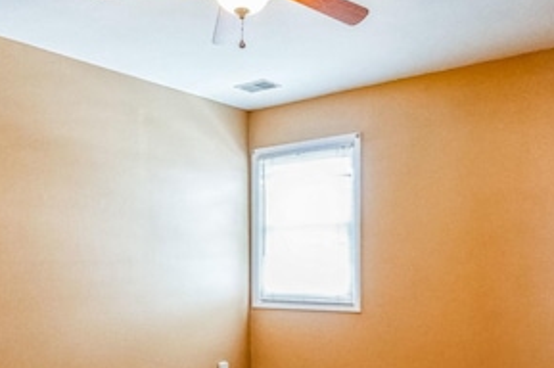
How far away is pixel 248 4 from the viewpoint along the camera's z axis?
7.90 feet

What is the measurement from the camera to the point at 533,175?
373 centimetres

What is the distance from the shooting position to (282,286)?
498 centimetres

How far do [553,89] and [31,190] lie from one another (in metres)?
3.36

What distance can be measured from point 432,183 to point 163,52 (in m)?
2.03

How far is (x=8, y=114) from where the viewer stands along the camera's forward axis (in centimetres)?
375

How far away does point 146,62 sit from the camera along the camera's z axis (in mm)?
4161

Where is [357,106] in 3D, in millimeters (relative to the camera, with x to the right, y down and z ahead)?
(648, -592, 4673)

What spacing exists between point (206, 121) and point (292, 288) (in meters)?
1.56

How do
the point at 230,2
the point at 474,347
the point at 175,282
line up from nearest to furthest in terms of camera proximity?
the point at 230,2 < the point at 474,347 < the point at 175,282

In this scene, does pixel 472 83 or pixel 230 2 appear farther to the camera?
pixel 472 83

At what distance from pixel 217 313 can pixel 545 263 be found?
8.54ft

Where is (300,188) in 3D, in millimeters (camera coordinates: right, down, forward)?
(208, 57, 4966)

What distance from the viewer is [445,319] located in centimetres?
399

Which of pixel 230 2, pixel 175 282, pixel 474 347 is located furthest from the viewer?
pixel 175 282

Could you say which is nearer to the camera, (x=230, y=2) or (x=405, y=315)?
(x=230, y=2)

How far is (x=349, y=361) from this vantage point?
14.6ft

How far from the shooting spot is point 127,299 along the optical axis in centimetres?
419

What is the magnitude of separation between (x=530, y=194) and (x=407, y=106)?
115 centimetres

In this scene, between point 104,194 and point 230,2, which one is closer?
point 230,2

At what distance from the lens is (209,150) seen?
16.3 feet

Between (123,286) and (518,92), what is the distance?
3.02 meters

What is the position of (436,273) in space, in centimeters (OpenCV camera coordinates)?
(115, 65, 408)
